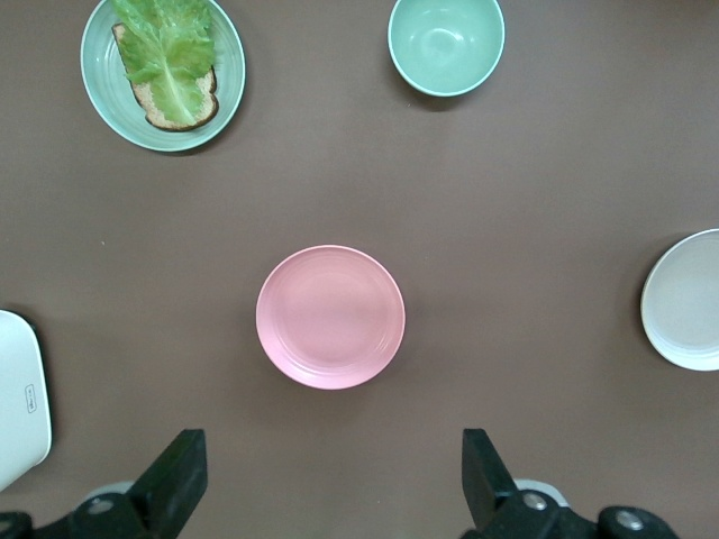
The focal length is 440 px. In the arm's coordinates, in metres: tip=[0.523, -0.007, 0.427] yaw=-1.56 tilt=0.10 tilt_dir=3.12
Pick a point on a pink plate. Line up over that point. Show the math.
Pink plate: at (330, 308)
Spot straight below the gripper: (356, 260)
Gap right in the image ~ -0.037 m
Gap up in the image ~ -0.067 m
Image right, in the arm's axes = (cos(yaw), sin(yaw)) = (cos(-1.56), sin(-1.56)) = (0.011, -1.000)
Image up, in the arm's axes = (-sin(yaw), cos(yaw)) = (1.000, 0.011)
Move = gap right * image right + gap up * image up = -0.037 * (0.011, -1.000) + (-0.067) * (1.000, 0.011) = (-0.067, 0.036) m
New position = tip + move = (0.523, -0.007) + (-0.067, 0.036) = (0.456, 0.029) m
Distance to move = sqrt((-0.067)**2 + 0.036**2) = 0.076 m
Lined up before moving (within 0.02 m)? 0.076 >= 0.02, so no
